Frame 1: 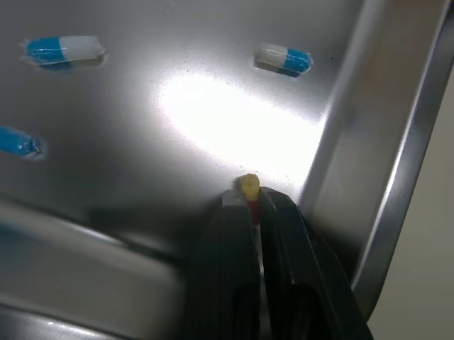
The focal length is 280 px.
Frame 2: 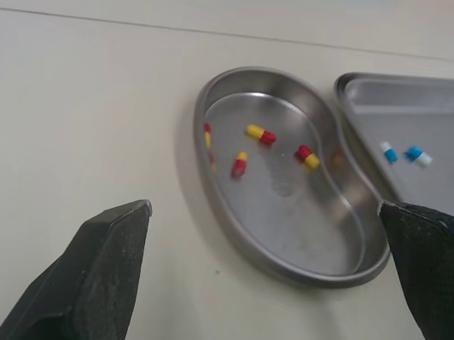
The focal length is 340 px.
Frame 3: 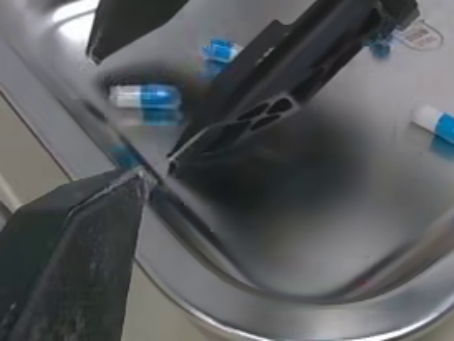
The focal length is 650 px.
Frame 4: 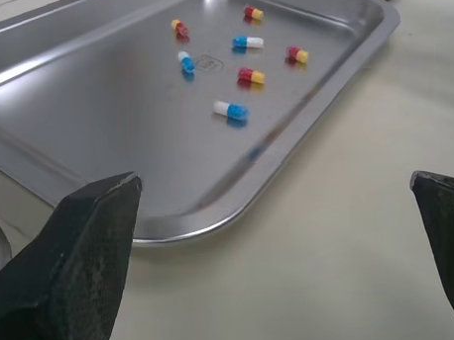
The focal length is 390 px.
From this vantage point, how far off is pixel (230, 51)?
Roughly 291 mm.
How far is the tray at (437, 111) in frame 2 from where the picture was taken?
Somewhere near 358 mm.
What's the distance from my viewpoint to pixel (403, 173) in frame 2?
I'd say 276 mm.
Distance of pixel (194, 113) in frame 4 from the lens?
Approximately 233 mm.
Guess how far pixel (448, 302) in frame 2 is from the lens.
Estimated at 69 mm.
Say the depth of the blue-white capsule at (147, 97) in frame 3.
It's about 218 mm away.
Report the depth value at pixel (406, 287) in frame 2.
Pixel (406, 287) in frame 2 sits about 86 mm away.
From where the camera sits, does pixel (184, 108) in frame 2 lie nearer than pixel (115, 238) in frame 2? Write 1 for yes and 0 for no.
0
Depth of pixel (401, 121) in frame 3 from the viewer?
Roughly 217 mm.
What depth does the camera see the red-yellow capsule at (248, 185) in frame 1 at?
Maybe 103 mm.
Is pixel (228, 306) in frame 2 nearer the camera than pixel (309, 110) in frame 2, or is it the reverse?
The closer one is pixel (228, 306) in frame 2.
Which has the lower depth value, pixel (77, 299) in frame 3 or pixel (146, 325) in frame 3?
Pixel (77, 299) in frame 3.
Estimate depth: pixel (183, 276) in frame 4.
158 mm.
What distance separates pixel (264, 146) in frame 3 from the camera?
About 207 mm.
